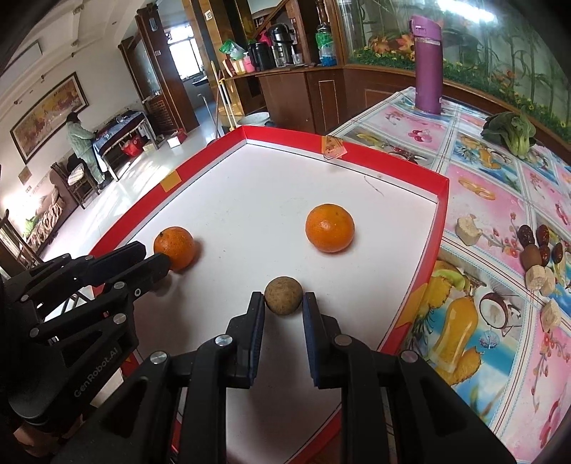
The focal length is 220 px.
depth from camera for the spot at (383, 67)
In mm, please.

Somewhere near 860 mm.

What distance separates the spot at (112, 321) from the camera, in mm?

Its depth is about 70 mm.

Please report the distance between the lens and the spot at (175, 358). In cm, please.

Depth: 7.0 cm.

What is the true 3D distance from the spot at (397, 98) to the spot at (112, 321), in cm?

About 55.6 cm apart.

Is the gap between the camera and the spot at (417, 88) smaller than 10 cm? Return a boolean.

False

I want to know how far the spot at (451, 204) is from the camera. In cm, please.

About 17.2 cm.

